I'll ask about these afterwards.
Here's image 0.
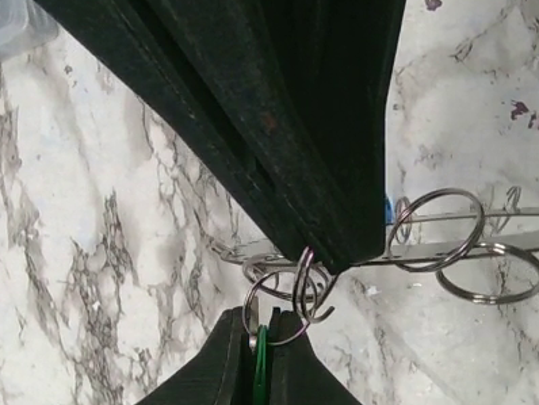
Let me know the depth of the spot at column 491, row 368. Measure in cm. 29.5 cm
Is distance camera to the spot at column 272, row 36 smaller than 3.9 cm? no
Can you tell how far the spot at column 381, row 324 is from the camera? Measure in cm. 32.3 cm
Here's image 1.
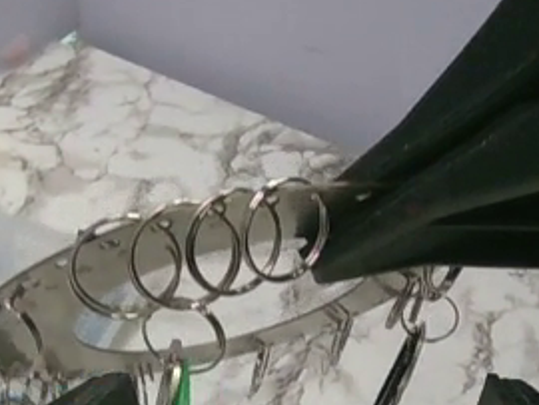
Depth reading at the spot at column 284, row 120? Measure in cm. 84.6 cm
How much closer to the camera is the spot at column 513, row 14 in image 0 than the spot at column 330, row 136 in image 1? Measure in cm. 53.8 cm
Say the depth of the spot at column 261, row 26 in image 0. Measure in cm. 7.5 cm
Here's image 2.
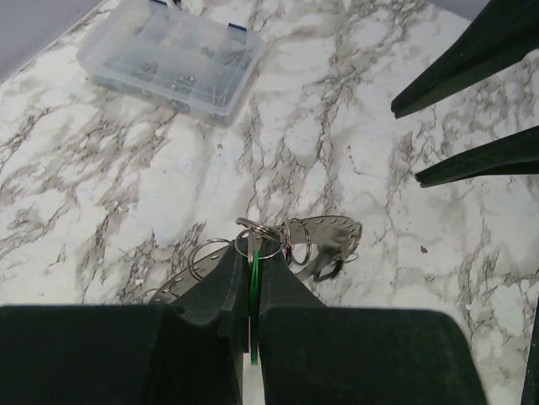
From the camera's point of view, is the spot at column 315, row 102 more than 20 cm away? yes
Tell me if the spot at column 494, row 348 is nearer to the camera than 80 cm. yes
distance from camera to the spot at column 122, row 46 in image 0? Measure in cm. 7.9 cm
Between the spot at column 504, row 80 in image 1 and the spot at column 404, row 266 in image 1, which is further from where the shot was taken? the spot at column 404, row 266 in image 1
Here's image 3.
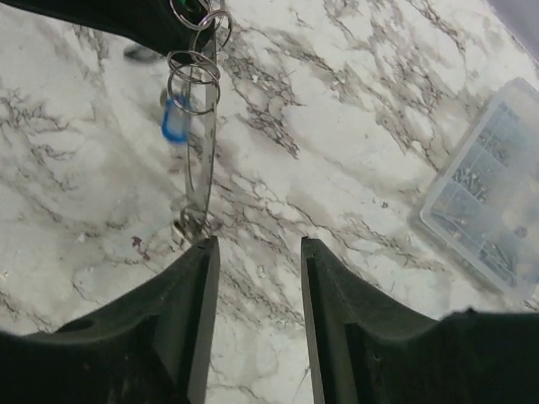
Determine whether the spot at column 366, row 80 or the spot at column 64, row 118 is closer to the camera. the spot at column 64, row 118
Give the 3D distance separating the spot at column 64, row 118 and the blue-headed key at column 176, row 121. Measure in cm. 10.0 cm
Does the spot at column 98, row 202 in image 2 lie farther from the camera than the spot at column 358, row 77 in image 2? no
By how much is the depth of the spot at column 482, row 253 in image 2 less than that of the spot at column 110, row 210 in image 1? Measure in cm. 25.4 cm
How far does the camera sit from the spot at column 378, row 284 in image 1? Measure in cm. 22.2 cm
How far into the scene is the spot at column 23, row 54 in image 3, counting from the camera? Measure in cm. 36.1 cm
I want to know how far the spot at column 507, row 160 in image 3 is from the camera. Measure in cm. 41.7 cm
